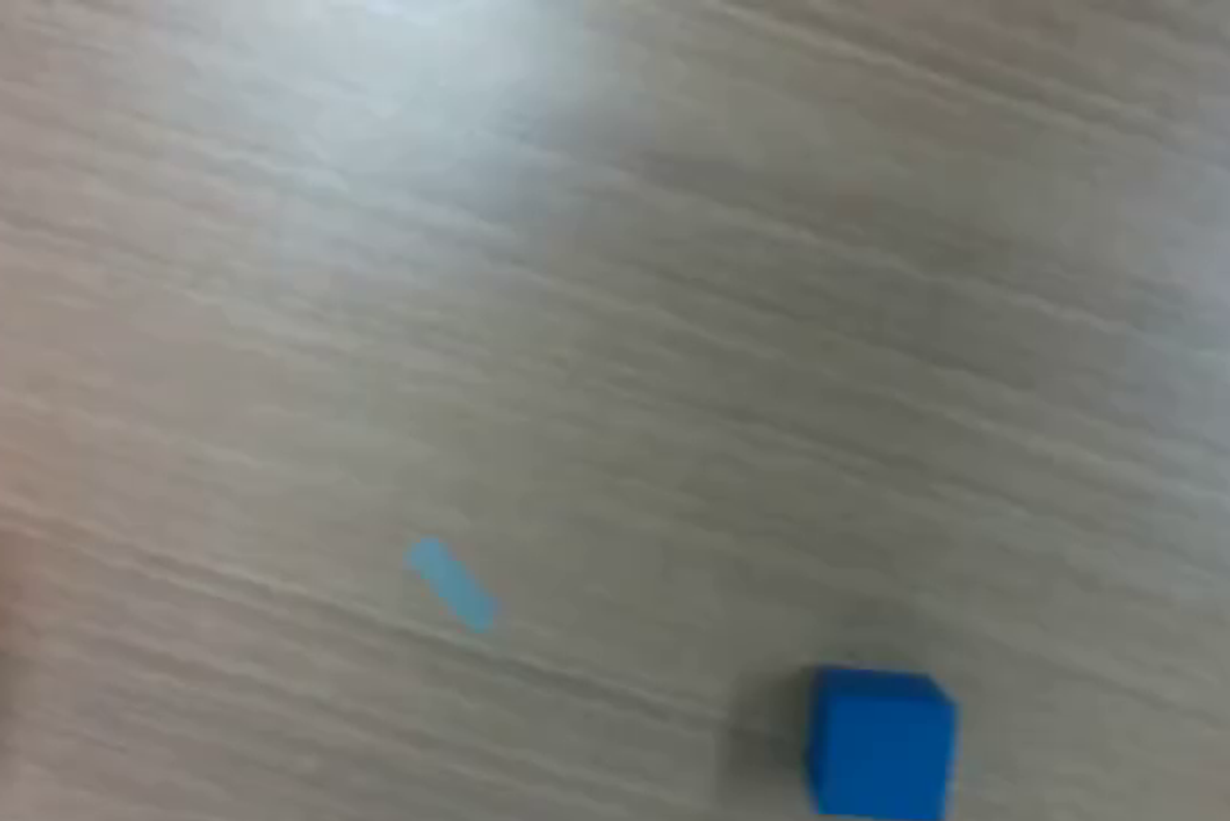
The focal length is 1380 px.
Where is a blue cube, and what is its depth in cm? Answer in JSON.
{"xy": [885, 724], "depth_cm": 27.7}
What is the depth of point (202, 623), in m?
0.30
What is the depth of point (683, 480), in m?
0.29
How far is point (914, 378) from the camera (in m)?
0.29
